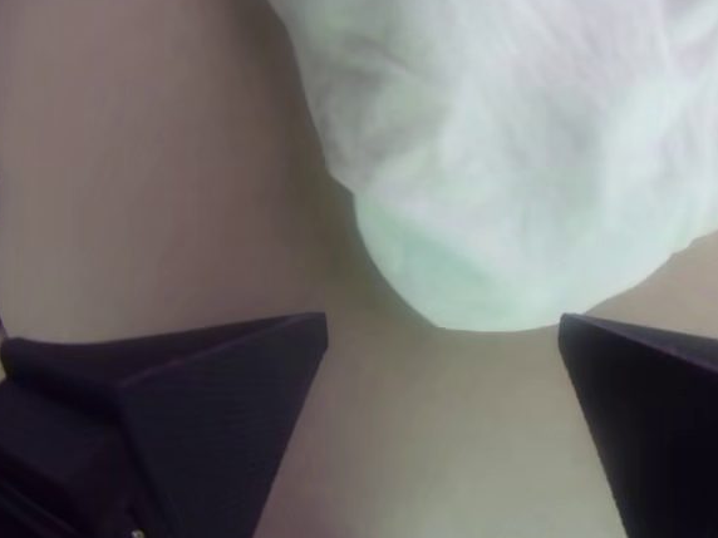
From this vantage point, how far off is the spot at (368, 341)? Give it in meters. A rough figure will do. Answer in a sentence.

Measured from the camera, the spot at (368, 341) is 0.18 meters away.

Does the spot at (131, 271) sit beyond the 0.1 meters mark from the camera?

yes

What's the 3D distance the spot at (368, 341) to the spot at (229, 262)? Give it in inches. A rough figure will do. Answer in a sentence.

From the spot at (368, 341) to the spot at (229, 262) it is 3 inches.

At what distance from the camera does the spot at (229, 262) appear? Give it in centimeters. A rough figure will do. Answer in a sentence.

The z-distance from the camera to the spot at (229, 262) is 18 centimeters.

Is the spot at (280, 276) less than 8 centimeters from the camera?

no

